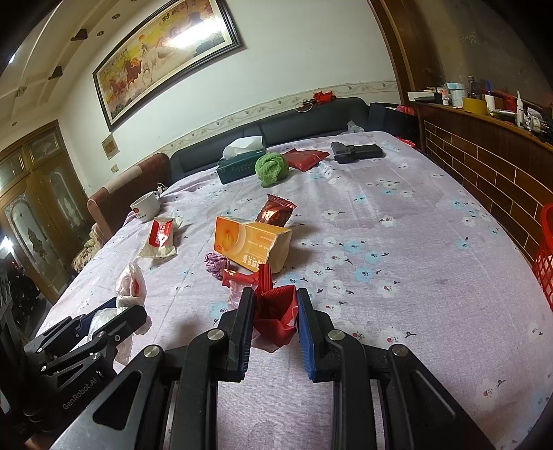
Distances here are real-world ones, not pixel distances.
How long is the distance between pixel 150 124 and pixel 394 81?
2.374 metres

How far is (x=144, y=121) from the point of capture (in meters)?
1.746

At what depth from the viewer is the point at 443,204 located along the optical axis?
0.214 meters

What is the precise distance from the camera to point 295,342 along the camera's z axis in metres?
0.153

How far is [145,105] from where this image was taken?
1.621m

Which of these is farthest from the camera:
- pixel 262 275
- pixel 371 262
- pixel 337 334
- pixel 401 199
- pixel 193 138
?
pixel 193 138

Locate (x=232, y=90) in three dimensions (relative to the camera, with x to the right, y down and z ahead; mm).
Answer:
(-346, -1288, 1487)

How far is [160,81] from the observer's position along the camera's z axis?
145.2cm

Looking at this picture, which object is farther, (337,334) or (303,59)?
(303,59)

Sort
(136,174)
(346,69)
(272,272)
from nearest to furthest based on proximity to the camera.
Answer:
(272,272), (346,69), (136,174)

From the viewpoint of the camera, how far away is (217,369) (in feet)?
0.210

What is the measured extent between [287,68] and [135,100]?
163.3 cm

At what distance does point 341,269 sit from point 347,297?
3.5 centimetres

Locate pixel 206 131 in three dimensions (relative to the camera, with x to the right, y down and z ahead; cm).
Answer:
(-62.6, -101.3, 175.5)

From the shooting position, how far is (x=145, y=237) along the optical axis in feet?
1.449

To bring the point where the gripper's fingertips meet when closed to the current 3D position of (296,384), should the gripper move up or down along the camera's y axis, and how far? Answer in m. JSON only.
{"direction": "down", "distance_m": 0.066}

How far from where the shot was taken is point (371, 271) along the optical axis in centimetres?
18.5

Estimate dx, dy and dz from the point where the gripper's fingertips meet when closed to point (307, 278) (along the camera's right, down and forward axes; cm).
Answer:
(3.3, 0.3, 7.6)

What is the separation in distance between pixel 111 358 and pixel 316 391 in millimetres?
139

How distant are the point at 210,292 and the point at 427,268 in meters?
0.229

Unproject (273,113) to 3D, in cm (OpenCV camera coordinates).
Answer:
(0.7, -105.6, 155.8)

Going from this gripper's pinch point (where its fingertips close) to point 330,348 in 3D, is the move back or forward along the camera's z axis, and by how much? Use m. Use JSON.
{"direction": "back", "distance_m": 0.057}

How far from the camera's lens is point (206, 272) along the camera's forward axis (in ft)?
0.861

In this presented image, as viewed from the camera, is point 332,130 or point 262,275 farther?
point 332,130

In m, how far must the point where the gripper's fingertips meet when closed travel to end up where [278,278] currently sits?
0.089

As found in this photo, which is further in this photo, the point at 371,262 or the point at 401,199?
the point at 401,199
